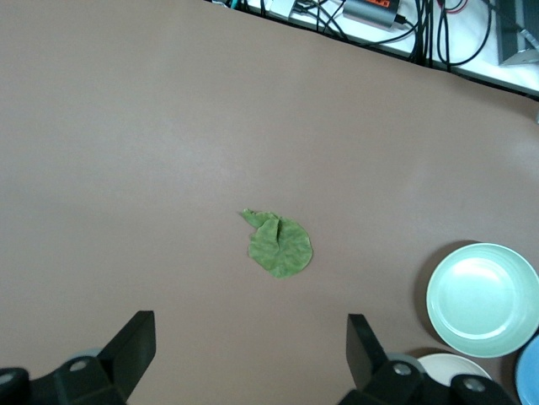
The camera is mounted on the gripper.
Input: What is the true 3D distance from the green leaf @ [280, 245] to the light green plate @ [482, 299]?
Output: 0.372 m.
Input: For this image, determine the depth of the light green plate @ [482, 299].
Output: 0.577 m.
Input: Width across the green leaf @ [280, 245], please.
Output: 0.111 m.
